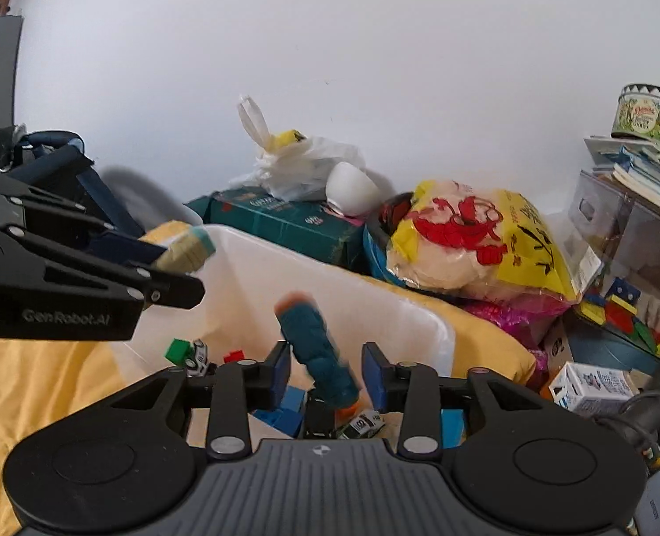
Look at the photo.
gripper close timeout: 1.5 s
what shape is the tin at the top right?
Cylindrical
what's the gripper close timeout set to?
1.5 s
depth from camera for point <377, 164>
about 58.9 centimetres
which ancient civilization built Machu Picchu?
The Inca
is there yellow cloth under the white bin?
Yes, there is
Estimate depth: point <589, 214>.
about 33.8 centimetres
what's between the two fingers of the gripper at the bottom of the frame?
A dark teal, roll-like object with orange-ish ends is between the fingers.
What's the distance from my viewpoint to the white bin located at <330, 271>?
about 29.5 centimetres
